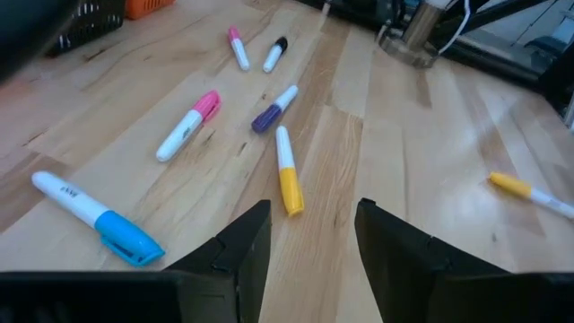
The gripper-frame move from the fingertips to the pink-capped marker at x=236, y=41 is 70 millimetres left, 74 millimetres up and 256 millimetres forward.
